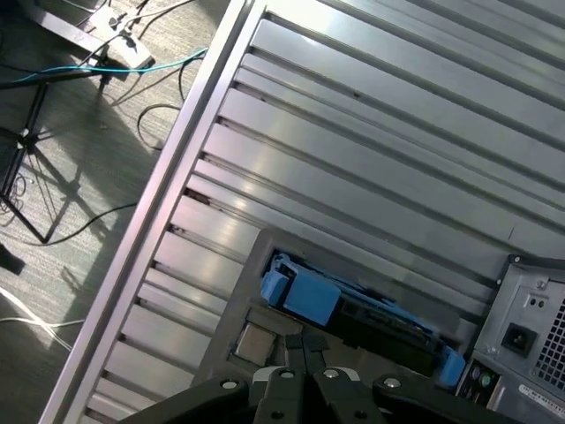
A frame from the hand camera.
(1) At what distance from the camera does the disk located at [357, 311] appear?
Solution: 19.7 centimeters.
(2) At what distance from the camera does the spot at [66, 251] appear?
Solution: 118.1 centimeters.
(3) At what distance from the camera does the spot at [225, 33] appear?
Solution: 36.0 centimeters.
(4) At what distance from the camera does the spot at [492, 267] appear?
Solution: 35.4 centimeters.
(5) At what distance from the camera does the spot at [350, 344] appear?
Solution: 19.6 centimeters.
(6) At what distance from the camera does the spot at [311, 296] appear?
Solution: 19.3 centimeters.
